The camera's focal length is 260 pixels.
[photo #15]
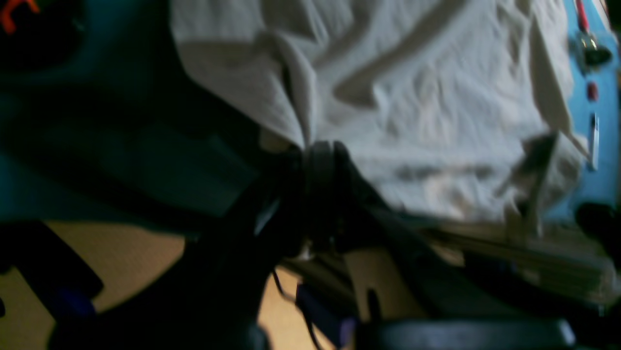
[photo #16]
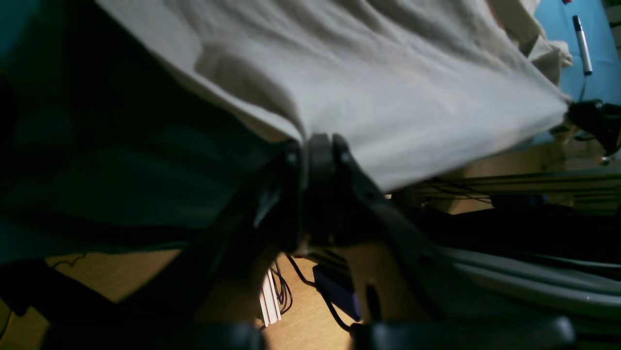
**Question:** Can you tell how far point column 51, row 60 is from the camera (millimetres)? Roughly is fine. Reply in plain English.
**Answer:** Depth: 161 millimeters.

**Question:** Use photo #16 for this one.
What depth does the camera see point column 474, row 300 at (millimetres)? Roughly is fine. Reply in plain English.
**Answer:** The depth is 52 millimeters.

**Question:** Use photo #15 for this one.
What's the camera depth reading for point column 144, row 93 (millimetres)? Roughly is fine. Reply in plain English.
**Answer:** Point column 144, row 93 sits about 143 millimeters away.

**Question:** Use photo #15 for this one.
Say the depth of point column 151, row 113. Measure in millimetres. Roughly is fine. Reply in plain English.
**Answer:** 145 millimeters or so.

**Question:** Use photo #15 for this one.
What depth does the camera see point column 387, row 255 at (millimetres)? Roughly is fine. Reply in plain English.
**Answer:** Roughly 65 millimeters from the viewpoint.

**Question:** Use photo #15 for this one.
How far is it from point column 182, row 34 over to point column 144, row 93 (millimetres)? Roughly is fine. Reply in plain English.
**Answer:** The distance is about 40 millimeters.

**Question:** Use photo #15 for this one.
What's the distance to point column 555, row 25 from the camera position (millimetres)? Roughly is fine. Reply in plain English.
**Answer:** The camera is 458 millimeters from point column 555, row 25.

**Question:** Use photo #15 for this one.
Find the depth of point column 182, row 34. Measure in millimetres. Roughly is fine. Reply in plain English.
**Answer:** 150 millimeters or so.

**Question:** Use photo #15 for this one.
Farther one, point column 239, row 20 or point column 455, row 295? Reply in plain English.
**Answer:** That would be point column 239, row 20.

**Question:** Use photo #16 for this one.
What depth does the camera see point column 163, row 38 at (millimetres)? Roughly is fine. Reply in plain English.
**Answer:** Somewhere near 167 millimeters.

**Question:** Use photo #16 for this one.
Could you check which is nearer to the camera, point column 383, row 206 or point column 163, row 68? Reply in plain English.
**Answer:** Going with point column 383, row 206.

